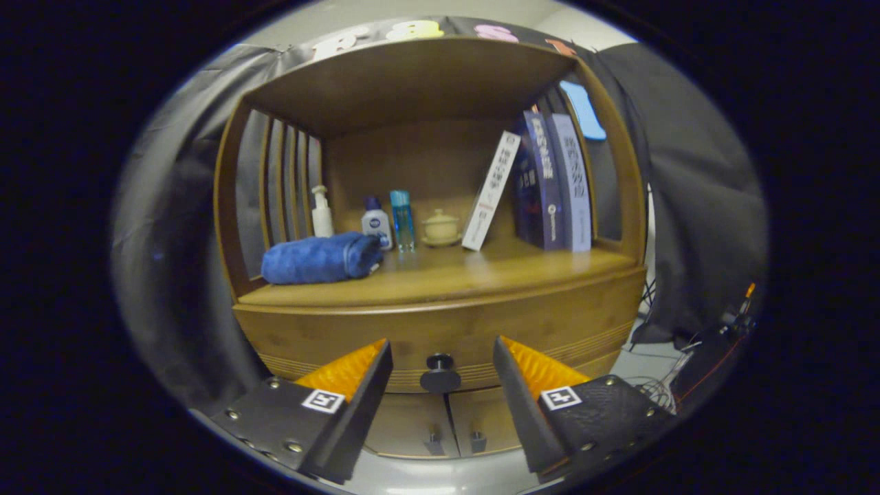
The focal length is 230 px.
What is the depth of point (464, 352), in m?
0.202
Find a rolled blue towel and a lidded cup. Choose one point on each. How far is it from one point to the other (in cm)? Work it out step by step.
Rolled blue towel: at (320, 258), depth ≈ 25.5 cm
Lidded cup: at (441, 227), depth ≈ 43.2 cm
Difference across the image ≈ 16.5 cm
Depth difference = 43.2 − 25.5 = 17.7 cm
Total distance = √(difference across the image² + depth difference²) = √(16.5² + 17.7²) = 24.2 cm
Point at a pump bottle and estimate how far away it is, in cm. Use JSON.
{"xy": [321, 213], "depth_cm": 42.1}
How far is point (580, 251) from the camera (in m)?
0.287
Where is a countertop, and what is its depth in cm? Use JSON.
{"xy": [474, 271], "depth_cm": 26.2}
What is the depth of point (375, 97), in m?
0.323
